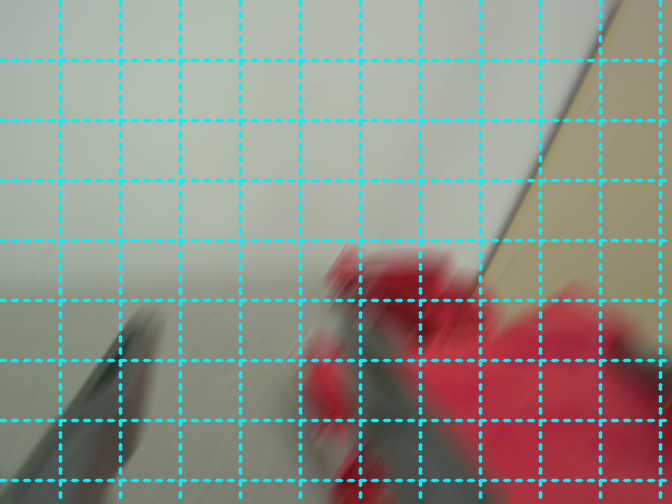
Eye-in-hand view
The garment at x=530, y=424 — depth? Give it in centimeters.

26.5 cm

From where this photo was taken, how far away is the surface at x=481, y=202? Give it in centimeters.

131.7 cm

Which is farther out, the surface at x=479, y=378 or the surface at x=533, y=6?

the surface at x=533, y=6

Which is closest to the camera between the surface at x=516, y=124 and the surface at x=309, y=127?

the surface at x=309, y=127

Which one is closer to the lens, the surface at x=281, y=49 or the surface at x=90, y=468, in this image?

the surface at x=90, y=468

